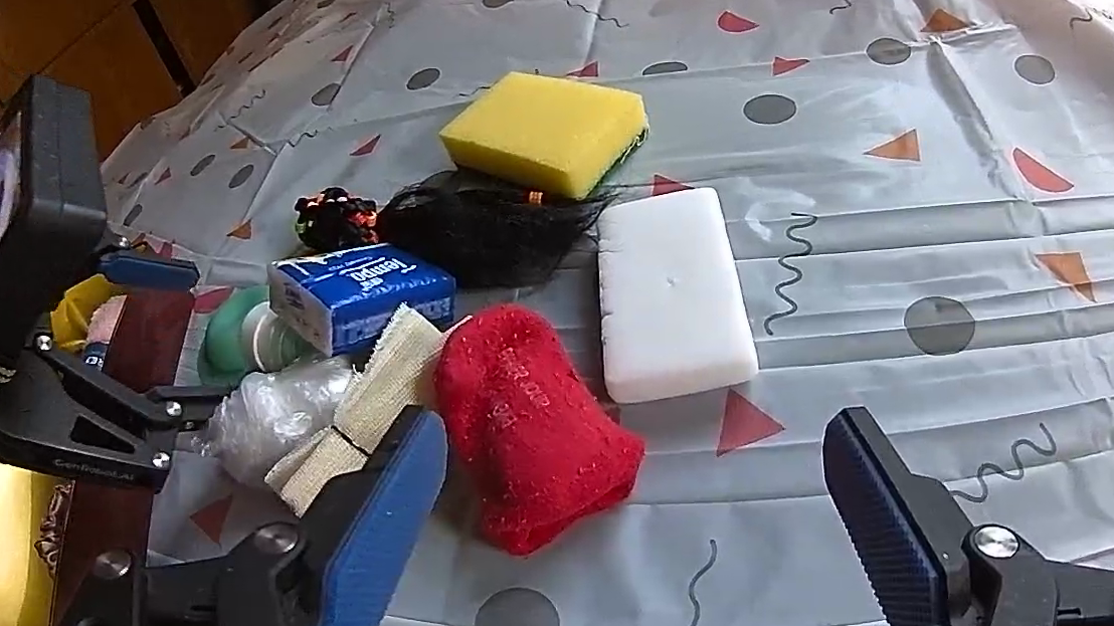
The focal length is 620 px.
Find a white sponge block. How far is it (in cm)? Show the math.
Location: (668, 277)
Edges: (601, 310), (738, 280)
Size in pixels = sqrt((738 - 601)**2 + (310 - 280)**2) = 140 px
True size ~ 5.6 cm
Depth = focal length * true size / size in pixels = 620 * 5.6 / 140 = 24.8 cm
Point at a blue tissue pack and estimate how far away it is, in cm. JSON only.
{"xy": [338, 300], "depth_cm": 22.4}
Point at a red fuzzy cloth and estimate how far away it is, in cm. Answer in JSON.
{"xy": [534, 436], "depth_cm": 19.5}
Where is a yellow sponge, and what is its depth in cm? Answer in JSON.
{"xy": [545, 133], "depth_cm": 32.5}
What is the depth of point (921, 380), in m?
0.216
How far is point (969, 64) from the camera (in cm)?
33.5
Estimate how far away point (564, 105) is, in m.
0.339
